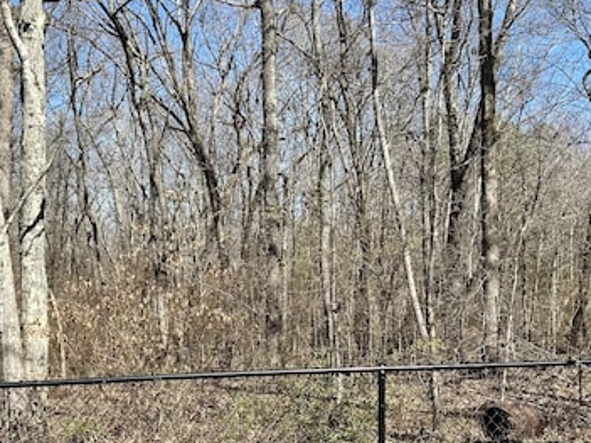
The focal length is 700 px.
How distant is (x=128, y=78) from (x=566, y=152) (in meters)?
12.6

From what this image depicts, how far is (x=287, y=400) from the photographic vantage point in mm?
6872

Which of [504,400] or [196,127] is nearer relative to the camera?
[504,400]

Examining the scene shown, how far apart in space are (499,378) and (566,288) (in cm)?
1234

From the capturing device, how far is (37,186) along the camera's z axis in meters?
7.54

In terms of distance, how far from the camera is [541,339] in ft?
61.5

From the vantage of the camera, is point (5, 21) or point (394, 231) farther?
point (394, 231)

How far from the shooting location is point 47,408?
7159mm

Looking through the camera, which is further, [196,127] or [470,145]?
[196,127]

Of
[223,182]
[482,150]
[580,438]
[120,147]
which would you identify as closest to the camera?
[580,438]

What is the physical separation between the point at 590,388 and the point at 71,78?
1757 cm

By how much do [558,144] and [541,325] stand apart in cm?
527

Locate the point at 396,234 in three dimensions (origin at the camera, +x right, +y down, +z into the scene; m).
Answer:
(1.65, 0.23, 11.48)

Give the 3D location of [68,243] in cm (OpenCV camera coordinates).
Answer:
(-776, 76, 2365)

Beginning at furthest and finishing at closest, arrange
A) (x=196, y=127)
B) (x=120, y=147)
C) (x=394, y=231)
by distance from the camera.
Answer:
(x=120, y=147), (x=196, y=127), (x=394, y=231)

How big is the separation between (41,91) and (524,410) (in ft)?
20.8

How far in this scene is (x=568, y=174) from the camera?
21987 mm

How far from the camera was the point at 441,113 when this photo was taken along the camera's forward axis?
12839mm

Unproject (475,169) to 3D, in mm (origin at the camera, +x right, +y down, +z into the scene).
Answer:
(3281, -930, 12920)

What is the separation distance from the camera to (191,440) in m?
6.76

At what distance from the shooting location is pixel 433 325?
8351 mm

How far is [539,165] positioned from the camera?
19907 mm

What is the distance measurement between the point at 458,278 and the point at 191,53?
9.36m
